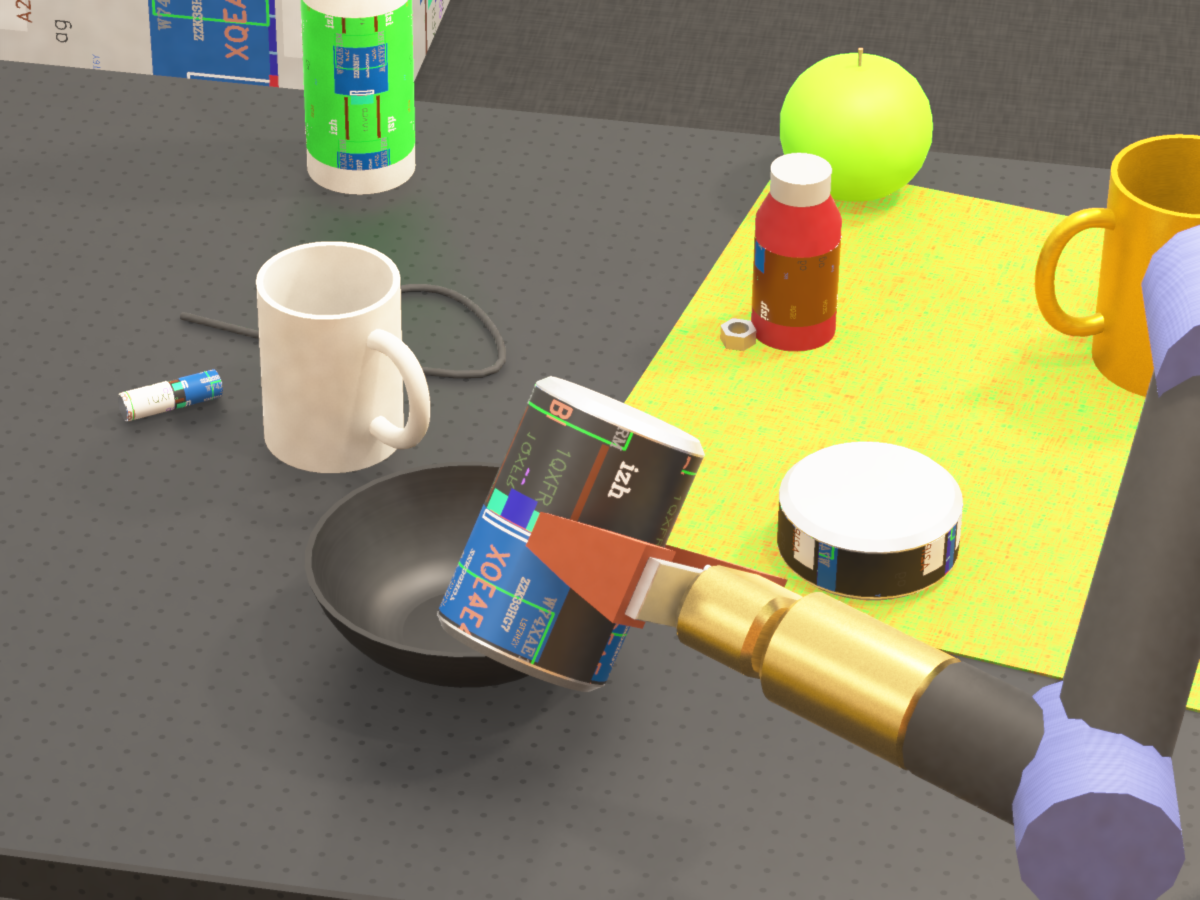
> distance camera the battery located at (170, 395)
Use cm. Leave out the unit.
179
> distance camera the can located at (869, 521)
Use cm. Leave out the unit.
167
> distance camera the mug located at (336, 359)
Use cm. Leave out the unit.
172
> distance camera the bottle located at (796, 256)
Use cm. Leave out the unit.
182
